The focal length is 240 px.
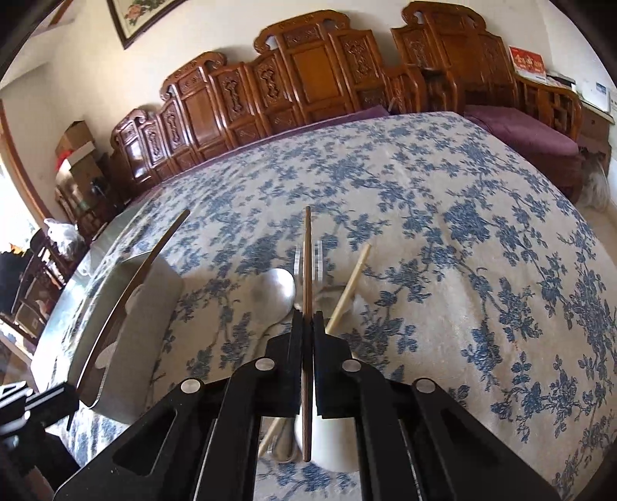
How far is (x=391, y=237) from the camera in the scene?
8.73 inches

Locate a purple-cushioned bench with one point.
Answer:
(521, 126)

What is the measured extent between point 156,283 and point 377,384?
0.248 metres

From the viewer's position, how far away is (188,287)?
268 millimetres

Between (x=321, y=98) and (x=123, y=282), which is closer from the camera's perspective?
(x=123, y=282)

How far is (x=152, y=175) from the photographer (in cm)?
140.6

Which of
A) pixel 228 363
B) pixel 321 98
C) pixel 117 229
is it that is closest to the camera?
pixel 228 363

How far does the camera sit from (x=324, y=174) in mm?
357

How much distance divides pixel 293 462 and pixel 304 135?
0.636 m

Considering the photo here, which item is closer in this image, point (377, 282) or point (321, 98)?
point (377, 282)

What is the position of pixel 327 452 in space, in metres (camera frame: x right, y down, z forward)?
(0.012, 0.112, 0.104)

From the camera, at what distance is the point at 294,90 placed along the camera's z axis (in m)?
0.997

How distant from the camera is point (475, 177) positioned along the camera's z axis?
9.69 inches

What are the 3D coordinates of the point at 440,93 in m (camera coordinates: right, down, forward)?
(0.461, -0.575, 0.569)

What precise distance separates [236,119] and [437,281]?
4.423 feet

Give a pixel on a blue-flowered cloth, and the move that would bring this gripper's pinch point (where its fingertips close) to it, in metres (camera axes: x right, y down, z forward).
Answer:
(444, 232), offset (0.132, -0.064, 0.074)

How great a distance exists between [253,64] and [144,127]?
91.7 cm

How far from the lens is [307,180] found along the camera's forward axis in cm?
36.0

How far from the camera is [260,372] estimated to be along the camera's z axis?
7.4 centimetres

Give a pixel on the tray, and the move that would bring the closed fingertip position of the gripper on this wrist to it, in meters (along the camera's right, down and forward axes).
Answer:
(154, 300), offset (-0.168, 0.008, 0.090)
